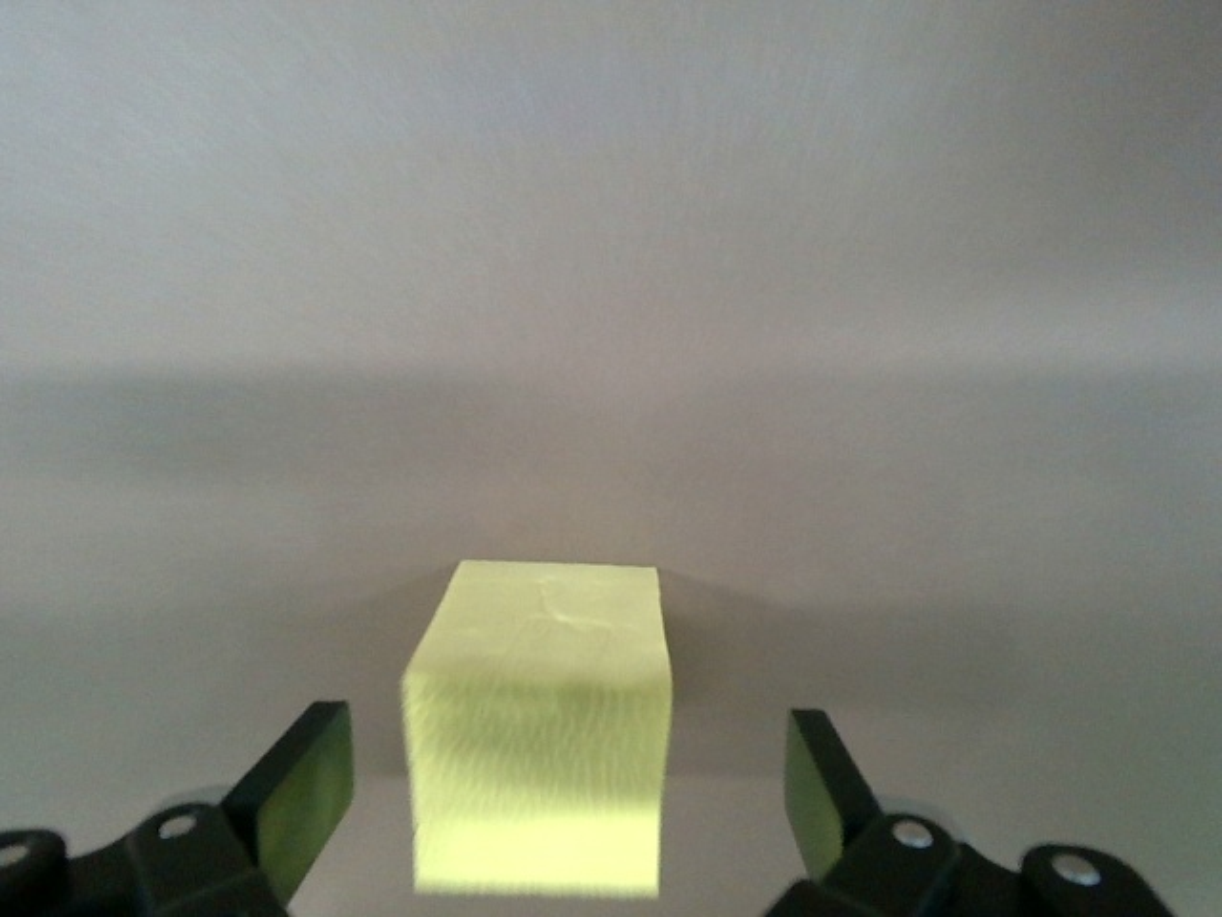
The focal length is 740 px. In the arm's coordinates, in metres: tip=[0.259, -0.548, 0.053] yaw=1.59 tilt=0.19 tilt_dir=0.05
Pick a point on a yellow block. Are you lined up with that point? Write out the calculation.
Yellow block: pixel (537, 679)
Going straight down, the gripper lands at: (571, 737)
Gap right in the picture: about -0.007 m
Gap up in the picture: about 0.012 m
Picture right, in the arm's axes = (cos(yaw), sin(yaw)) = (cos(1.59), sin(1.59)) = (-0.019, 1.000)
Picture up, in the arm's axes = (-sin(yaw), cos(yaw)) = (-1.000, -0.019)
Move = gap right * picture right + gap up * picture up = -0.007 * (-0.019, 1.000) + 0.012 * (-1.000, -0.019) = (-0.012, -0.007) m
Target = tip + move = (0.259, -0.548) + (-0.012, -0.007) = (0.247, -0.555) m
Distance to move = sqrt((-0.012)^2 + (-0.007)^2) = 0.014 m
Lined up (within 0.02 m)? 0.014 < 0.02, so yes
